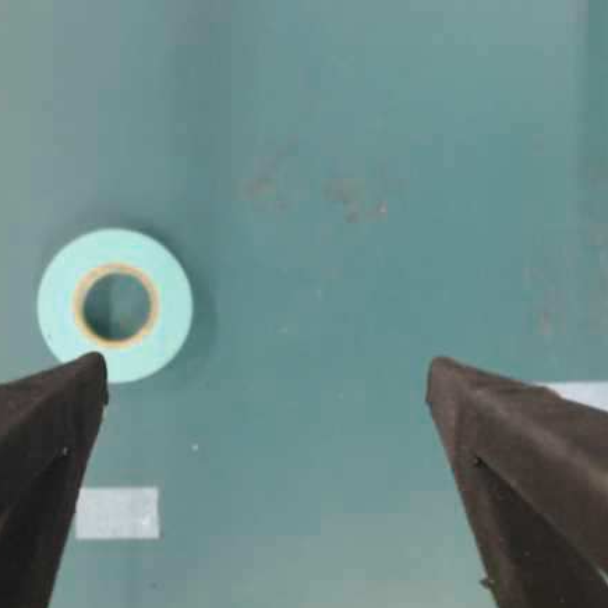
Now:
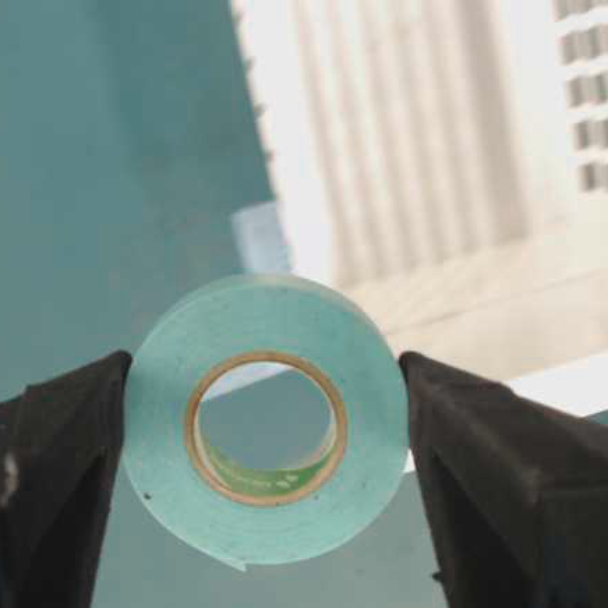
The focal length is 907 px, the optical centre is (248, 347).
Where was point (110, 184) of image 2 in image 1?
[553, 190]
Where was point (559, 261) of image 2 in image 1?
out of view
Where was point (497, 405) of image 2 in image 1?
on the gripper
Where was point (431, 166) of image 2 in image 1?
out of view
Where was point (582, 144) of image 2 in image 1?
out of view
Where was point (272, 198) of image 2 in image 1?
out of view
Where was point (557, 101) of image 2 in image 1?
out of view
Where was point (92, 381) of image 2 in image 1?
on the gripper
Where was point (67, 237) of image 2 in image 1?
[493, 228]
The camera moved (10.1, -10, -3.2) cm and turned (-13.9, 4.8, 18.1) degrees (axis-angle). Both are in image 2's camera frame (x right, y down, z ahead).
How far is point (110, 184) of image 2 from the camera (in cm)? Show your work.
Same point in image 1: (553, 190)
Lens distortion: small
With the camera's turn undone = (553, 190) rotated by (13.9, -4.8, -18.1) degrees = (391, -125)
Shift in y = -125 - 184 = -309 px
Pixels from centre = -125 - 347 = -472 px
Depth = (focal length * move down - pixels from centre * move ahead) / shift = (907 * (-10) - (-472) * (-3.2)) / (-309) = (-9070 - 1510.4) / (-309) = -10580.4 / (-309) = 34.2 cm
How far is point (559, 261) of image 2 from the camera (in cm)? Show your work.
Same point in image 1: out of view, so can't triangulate
Depth ~ 34.2 cm
